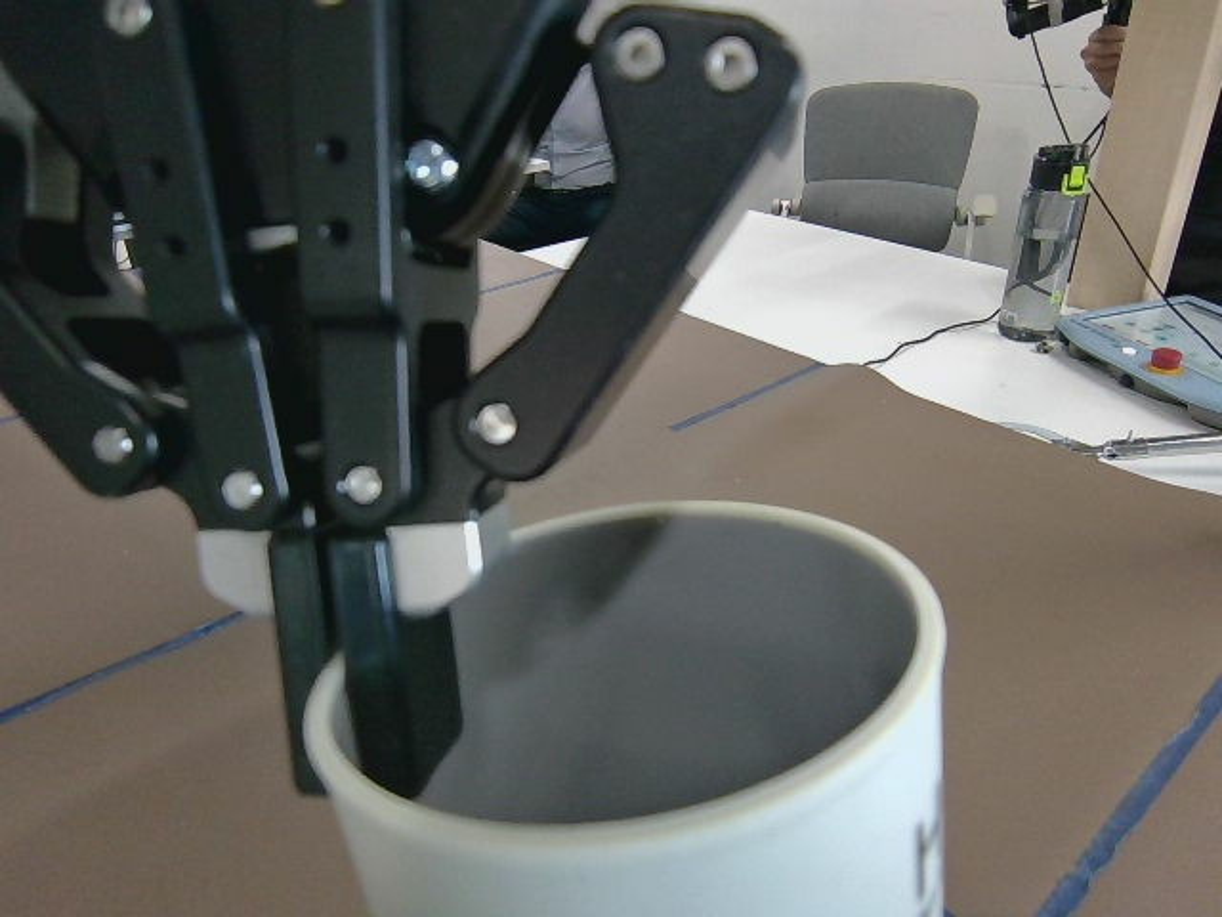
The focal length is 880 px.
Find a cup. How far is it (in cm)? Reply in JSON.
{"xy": [701, 682], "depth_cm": 15.6}
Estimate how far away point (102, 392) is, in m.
0.13
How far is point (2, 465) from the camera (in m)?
0.69
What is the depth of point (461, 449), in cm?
12.1
